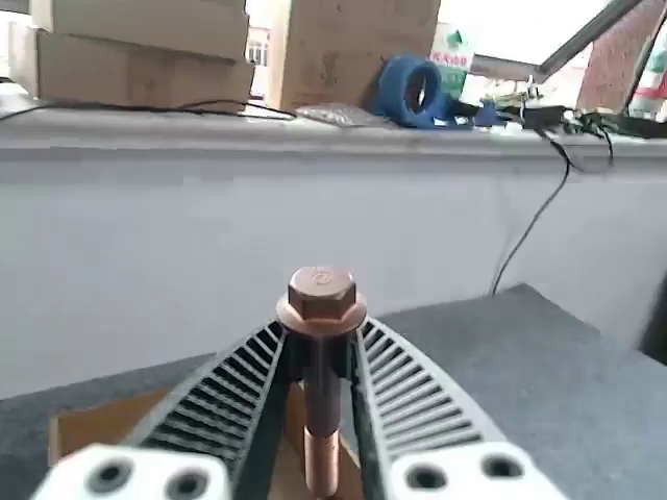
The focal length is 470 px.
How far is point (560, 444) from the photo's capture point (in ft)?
1.527

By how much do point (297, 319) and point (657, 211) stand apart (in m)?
0.968

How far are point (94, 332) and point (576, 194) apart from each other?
2.276ft

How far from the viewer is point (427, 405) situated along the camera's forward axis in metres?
0.089

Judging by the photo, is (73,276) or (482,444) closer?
(482,444)

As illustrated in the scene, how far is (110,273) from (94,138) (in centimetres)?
13.5

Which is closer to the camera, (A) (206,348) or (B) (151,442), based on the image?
(B) (151,442)

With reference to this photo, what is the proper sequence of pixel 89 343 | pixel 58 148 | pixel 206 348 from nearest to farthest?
pixel 58 148 → pixel 89 343 → pixel 206 348

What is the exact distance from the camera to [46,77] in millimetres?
350

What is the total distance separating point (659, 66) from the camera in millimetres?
759

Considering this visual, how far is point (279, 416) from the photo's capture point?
0.106 meters

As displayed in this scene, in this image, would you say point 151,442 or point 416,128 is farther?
point 416,128

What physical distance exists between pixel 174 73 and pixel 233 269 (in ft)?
0.701

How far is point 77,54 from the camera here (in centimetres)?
35.2

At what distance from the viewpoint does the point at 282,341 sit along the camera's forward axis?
0.113 metres

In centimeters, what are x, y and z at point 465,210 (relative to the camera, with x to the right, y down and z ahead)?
(18.3, -5.3, 64.9)

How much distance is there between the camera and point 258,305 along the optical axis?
556mm

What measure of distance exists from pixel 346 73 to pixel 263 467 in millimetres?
471

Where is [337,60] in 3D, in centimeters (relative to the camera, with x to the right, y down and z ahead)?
(0.5, -19.7, 49.2)

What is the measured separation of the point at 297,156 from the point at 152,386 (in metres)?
0.286

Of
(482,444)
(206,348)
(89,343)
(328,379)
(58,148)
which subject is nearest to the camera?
(482,444)

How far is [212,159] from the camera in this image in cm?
46.6

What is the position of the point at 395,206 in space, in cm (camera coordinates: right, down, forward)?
(8.0, -5.4, 59.1)
